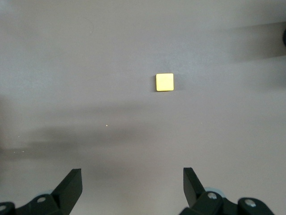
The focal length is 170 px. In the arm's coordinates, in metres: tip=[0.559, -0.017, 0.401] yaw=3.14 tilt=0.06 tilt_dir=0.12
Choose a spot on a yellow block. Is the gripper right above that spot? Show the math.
Yellow block: at (164, 82)
Where the gripper would land: (147, 111)
Offset right in the picture ≈ 0.053 m
Offset up in the picture ≈ 0.091 m
Picture right, in the arm's axes = (cos(yaw), sin(yaw)) = (cos(3.14), sin(3.14)) = (-1.000, 0.002)
Picture up, in the arm's axes = (-sin(yaw), cos(yaw)) = (-0.002, -1.000)
Move = offset right * picture right + offset up * picture up = 0.053 * (-1.000, 0.002) + 0.091 * (-0.002, -1.000) = (-0.053, -0.091) m
Goal = tip + move = (0.559, -0.017) + (-0.053, -0.091) = (0.506, -0.108) m
Length of the move = sqrt((-0.053)^2 + (-0.091)^2) = 0.105 m
Lined up (within 0.02 m)? 0.105 >= 0.02, so no
